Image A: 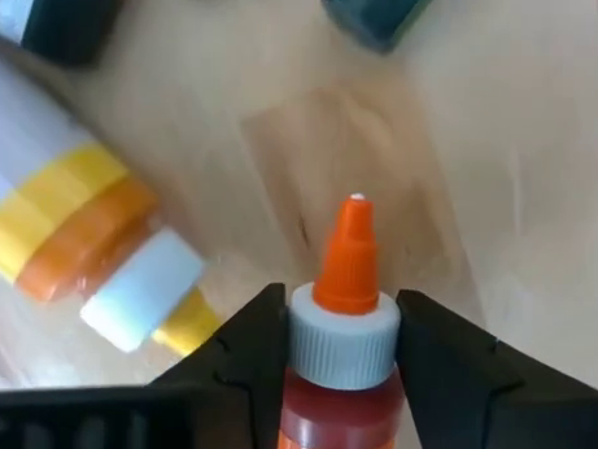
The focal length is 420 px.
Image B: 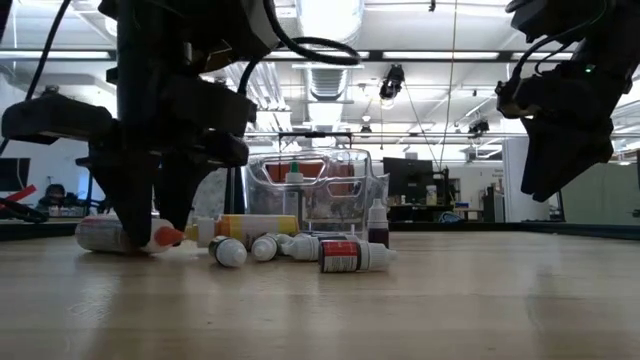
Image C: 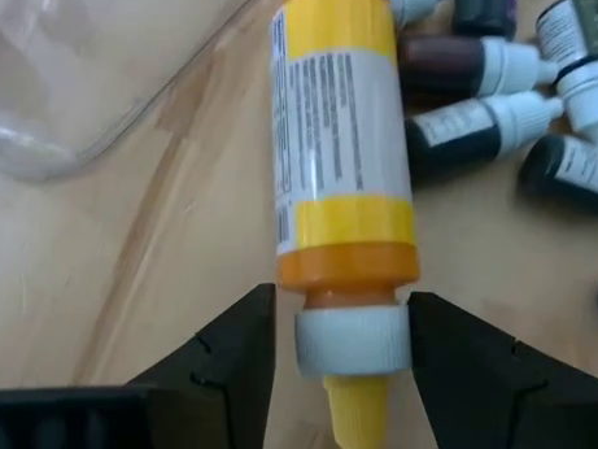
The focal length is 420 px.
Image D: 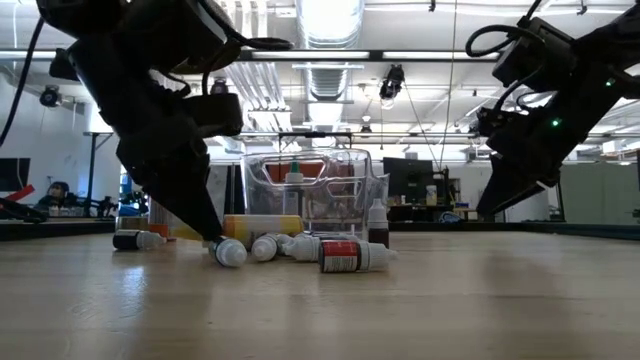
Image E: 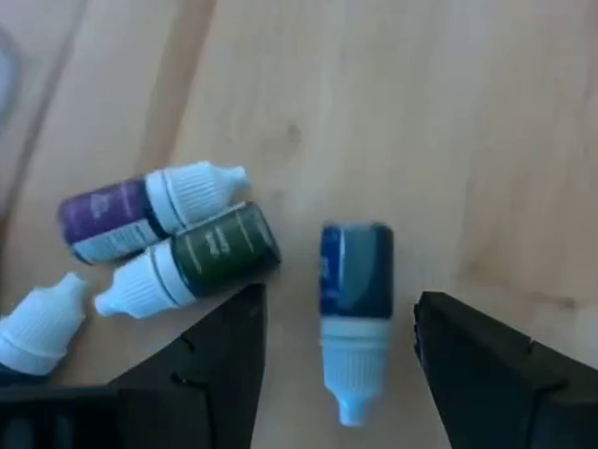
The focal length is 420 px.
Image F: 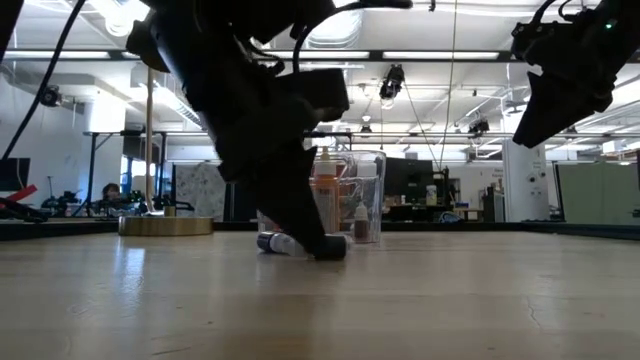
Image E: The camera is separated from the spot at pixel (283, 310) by 12.2 cm.
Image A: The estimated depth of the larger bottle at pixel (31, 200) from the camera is 8.2 cm.
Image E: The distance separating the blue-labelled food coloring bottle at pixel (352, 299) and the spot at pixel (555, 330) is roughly 6.3 cm.
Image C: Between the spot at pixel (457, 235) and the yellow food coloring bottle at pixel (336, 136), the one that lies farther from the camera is the spot at pixel (457, 235).
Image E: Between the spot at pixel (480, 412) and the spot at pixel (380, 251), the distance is 4.2 cm.
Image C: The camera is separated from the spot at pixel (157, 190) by 12.6 cm.
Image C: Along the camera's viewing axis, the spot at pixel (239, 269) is 12.1 cm out.
